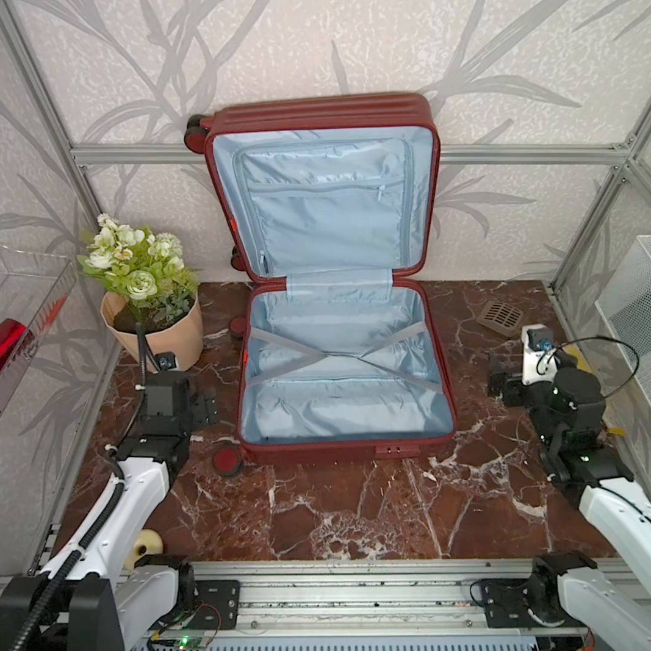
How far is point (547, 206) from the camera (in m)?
1.094
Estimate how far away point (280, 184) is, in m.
0.870
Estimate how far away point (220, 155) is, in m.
0.826
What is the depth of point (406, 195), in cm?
89.4
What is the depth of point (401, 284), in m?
1.073
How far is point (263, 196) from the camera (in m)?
0.905
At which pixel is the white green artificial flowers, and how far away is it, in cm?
(166, 284), 98.0 cm
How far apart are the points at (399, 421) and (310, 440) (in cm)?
19.3
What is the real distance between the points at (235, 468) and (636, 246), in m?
0.838
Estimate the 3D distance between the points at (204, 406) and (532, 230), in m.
0.912
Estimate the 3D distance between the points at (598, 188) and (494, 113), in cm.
33.5
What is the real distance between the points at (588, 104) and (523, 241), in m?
0.356
